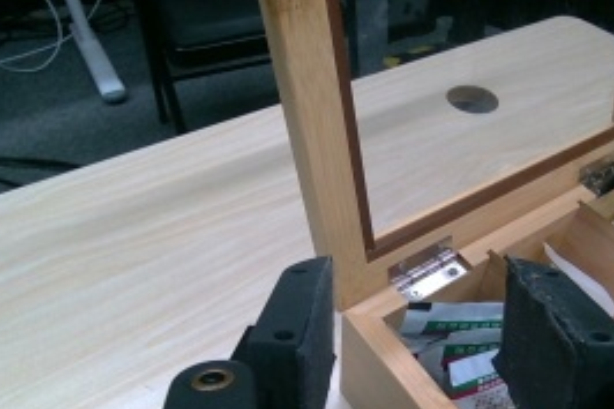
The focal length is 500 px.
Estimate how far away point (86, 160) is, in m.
1.32
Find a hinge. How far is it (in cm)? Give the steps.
Pixel: (435, 269)
Opposite edges: (416, 255), (437, 289)
Size in the image = sqrt((437 - 416)**2 + (289 - 255)**2) = 40 px
Real size ~ 1.8 cm
Depth = focal length * real size / size in the image = 500 * 1.8 / 40 = 22.5 cm
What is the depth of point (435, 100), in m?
0.22
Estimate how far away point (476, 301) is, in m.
0.25
